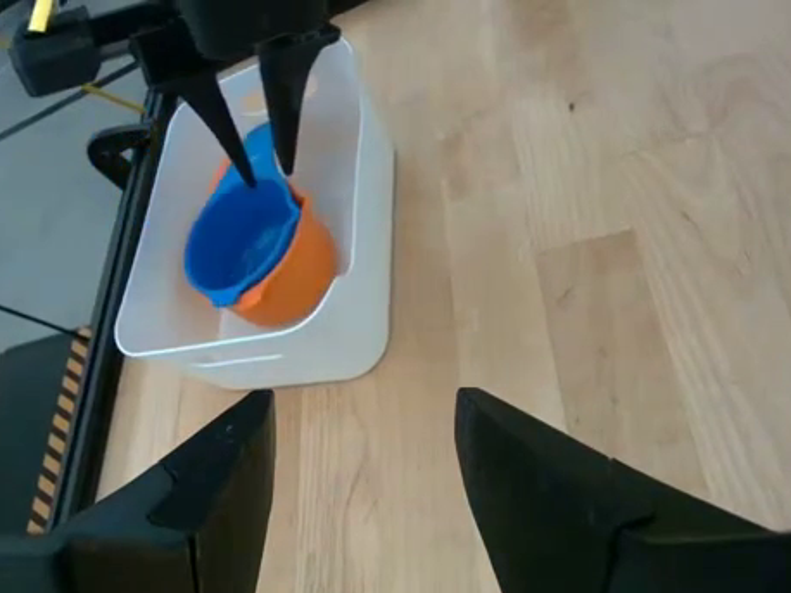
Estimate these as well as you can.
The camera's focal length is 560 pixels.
L/R offset to the orange cup located at (x=303, y=279) from the tips? (Unit: centimeters) A rough figure will do. Write numbers in words.
Left: two centimetres
How far ahead, along the approach direction, is the orange cup located at (x=303, y=279) from the gripper fingers? (Unit: centimeters) A rough figure will do. Write numbers in words.
Twenty-one centimetres
What is the distance between the camera and the blue cup located at (x=234, y=244)? (Unit: centimeters) A rough figure will do. Write numbers in words.
Thirty-six centimetres
Is the blue cup located at (x=234, y=244) to the gripper's left or to its right?
Left
